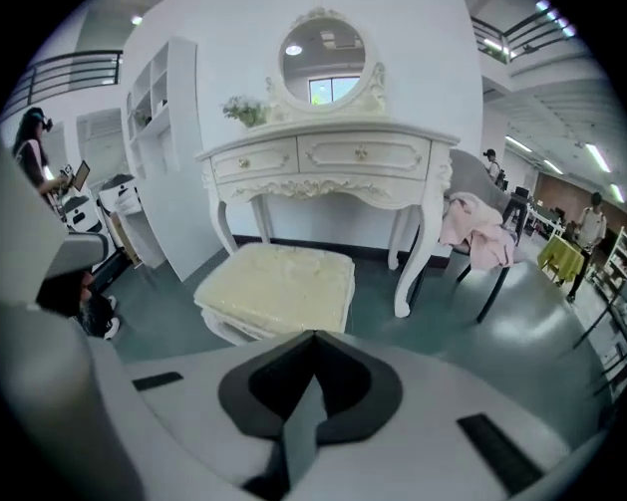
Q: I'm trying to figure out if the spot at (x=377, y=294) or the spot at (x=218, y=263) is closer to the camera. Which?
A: The spot at (x=377, y=294)
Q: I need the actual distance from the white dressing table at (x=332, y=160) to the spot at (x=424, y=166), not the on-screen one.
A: 27.7cm
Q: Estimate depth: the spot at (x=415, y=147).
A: 32.3cm
